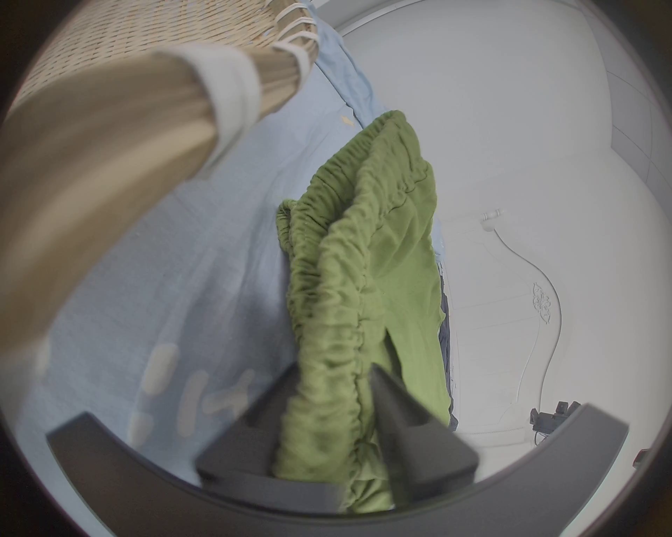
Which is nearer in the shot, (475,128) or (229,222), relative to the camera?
(229,222)

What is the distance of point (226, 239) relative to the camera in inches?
2.73

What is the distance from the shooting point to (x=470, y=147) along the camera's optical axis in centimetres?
109.5

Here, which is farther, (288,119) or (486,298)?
(486,298)

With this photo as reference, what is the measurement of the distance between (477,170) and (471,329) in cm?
138.8

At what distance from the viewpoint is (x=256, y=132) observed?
3.68 inches

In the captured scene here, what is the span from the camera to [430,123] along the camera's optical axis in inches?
40.89

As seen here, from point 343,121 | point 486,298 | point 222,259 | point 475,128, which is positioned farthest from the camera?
point 475,128

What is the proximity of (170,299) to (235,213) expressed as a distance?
0.150 feet

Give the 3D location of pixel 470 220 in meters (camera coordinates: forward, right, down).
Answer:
(1.113, 0.984, -0.352)

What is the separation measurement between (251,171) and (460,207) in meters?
1.664

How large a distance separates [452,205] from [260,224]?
1.710 m

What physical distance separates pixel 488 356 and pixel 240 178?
112.1 cm

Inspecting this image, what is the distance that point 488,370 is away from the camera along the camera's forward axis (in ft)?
2.133

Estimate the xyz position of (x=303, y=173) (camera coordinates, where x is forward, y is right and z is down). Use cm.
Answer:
(12.9, -2.5, -7.4)

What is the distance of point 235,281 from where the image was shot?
70 millimetres

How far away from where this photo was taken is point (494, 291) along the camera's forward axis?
2.674ft

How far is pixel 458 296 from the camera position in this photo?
3.084ft

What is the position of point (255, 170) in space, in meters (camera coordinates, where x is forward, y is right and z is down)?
(0.089, -0.045, -0.055)

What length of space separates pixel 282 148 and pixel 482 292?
3.838 ft

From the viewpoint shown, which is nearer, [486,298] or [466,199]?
[486,298]

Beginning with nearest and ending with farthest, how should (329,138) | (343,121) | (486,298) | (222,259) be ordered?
(222,259) < (329,138) < (343,121) < (486,298)

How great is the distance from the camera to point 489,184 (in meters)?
1.202
